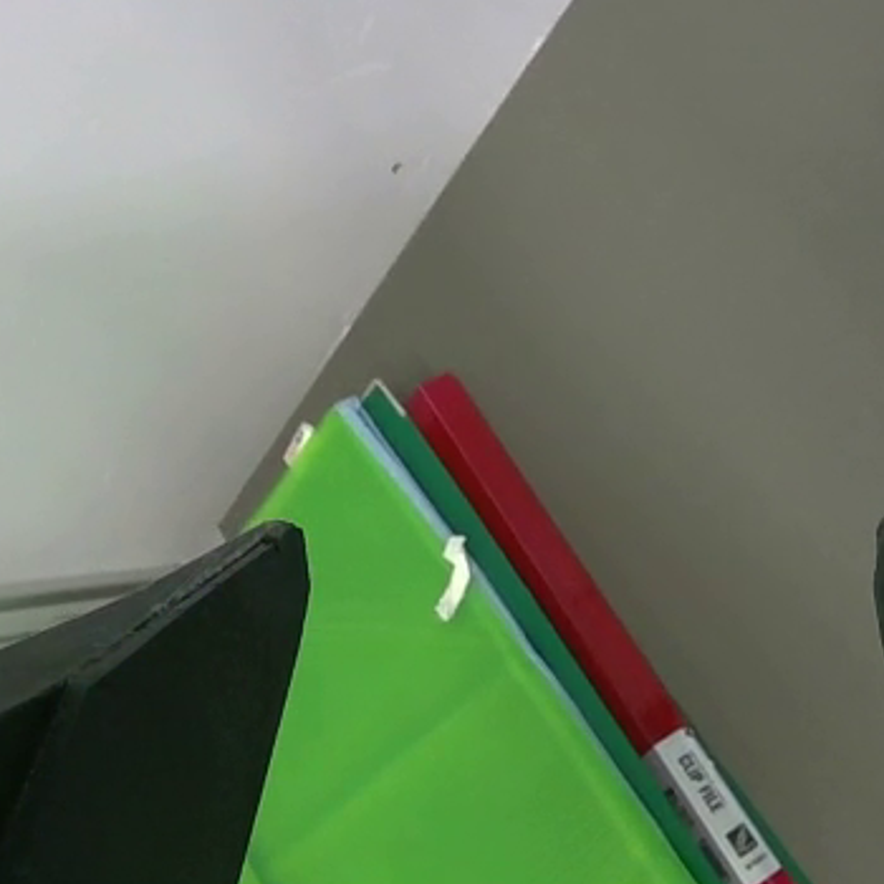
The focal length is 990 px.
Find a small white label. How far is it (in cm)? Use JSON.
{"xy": [693, 781], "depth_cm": 43.6}
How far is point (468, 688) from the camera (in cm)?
45.3
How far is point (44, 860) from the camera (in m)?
0.080
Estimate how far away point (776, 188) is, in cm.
43.3
